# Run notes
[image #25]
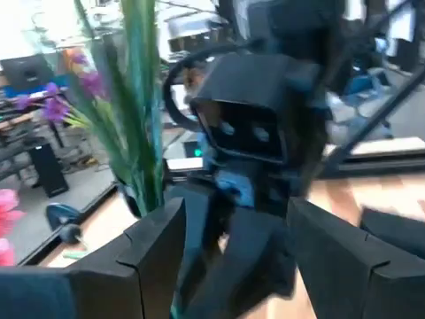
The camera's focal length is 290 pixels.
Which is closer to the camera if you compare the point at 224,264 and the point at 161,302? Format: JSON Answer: {"result": "point at 161,302"}
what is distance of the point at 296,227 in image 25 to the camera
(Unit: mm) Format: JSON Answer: {"result_mm": 94}
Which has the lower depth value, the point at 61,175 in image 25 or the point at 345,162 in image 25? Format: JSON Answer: {"result": "point at 345,162 in image 25"}
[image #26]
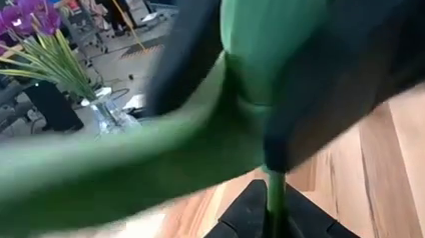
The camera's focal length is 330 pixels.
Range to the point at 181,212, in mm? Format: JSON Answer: {"result_mm": 419}
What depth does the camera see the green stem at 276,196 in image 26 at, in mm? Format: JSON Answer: {"result_mm": 83}
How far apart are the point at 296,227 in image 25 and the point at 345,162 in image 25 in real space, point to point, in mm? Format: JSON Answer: {"result_mm": 540}
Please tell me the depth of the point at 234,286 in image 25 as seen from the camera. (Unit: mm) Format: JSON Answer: {"result_mm": 114}
